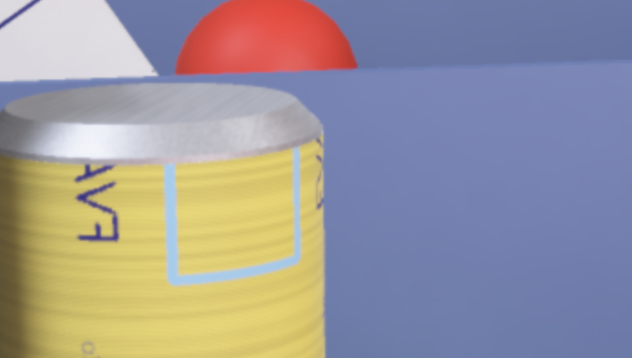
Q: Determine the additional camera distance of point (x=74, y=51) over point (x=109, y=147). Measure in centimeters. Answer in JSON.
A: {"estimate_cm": 21.8}
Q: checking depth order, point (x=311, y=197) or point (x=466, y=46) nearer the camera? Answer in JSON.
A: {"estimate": "point (x=311, y=197)"}
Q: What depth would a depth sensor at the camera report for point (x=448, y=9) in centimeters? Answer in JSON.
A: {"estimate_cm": 68.0}
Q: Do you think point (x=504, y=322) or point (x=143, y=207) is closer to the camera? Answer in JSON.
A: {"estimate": "point (x=143, y=207)"}
